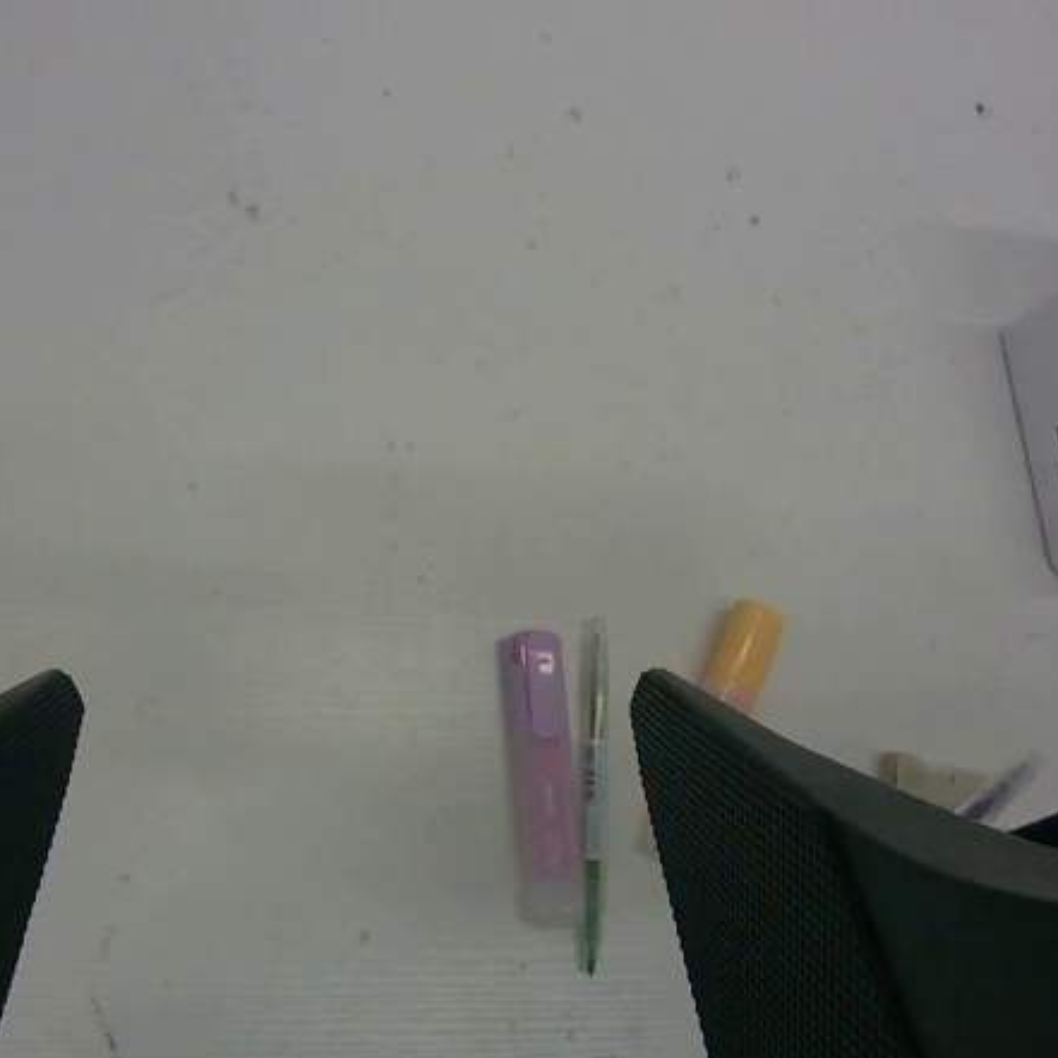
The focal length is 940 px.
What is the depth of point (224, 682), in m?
0.365
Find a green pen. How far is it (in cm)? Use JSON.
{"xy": [596, 804], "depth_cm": 38.1}
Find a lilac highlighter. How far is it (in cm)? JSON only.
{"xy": [536, 708], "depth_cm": 37.6}
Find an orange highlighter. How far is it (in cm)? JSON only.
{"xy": [749, 636], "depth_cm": 40.4}
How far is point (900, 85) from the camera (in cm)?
53.4
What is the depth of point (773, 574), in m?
0.435
